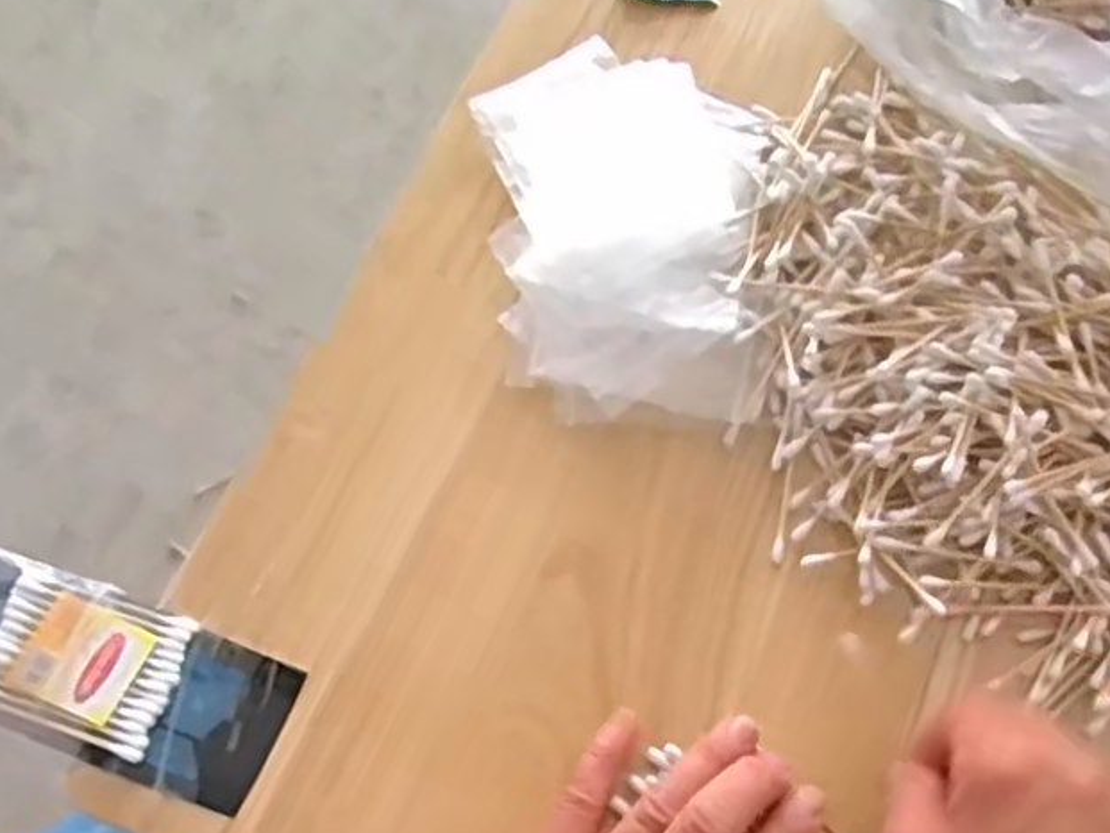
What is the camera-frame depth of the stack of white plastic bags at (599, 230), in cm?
48.6
